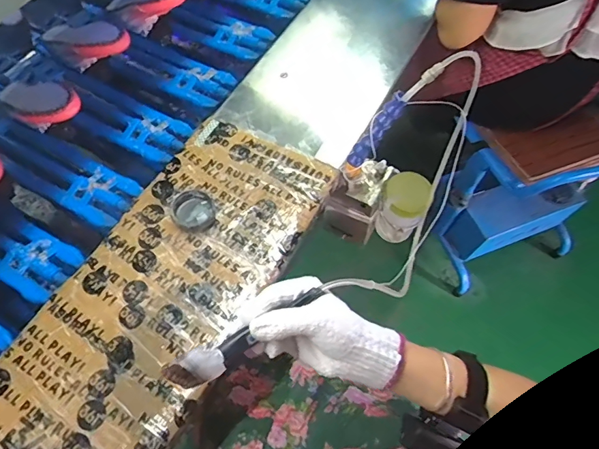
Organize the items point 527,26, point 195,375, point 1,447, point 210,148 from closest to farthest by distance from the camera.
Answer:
point 195,375 → point 1,447 → point 210,148 → point 527,26

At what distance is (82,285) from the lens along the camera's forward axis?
0.591 metres

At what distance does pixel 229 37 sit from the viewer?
0.869 m

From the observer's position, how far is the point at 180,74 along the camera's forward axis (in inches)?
32.00

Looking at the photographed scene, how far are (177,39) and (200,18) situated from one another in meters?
0.076

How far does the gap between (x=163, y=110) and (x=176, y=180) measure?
0.205m

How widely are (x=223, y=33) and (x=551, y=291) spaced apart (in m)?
1.246

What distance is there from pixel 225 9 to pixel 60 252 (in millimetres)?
597

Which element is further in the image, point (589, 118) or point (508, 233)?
point (508, 233)

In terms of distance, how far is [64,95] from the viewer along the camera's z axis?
0.644 m

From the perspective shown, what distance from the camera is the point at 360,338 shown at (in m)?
0.429

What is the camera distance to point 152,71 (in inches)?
32.40

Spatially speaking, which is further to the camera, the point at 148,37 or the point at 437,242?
the point at 437,242

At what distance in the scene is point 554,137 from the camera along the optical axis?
1002mm

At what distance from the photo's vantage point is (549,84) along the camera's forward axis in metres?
0.955

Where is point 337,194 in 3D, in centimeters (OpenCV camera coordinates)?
(6.3, -5.1, 76.0)

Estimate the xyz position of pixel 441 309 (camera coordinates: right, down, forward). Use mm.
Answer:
(412, 249, 1340)

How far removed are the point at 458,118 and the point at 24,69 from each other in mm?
753

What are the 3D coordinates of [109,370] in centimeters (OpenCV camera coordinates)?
(-23.7, 18.2, 54.7)

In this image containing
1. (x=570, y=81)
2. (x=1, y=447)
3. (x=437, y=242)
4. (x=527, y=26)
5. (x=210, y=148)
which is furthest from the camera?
(x=437, y=242)

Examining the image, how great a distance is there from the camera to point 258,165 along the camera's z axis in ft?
2.270

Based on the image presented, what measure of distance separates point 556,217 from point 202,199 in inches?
40.70

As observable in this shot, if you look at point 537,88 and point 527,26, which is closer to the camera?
point 527,26
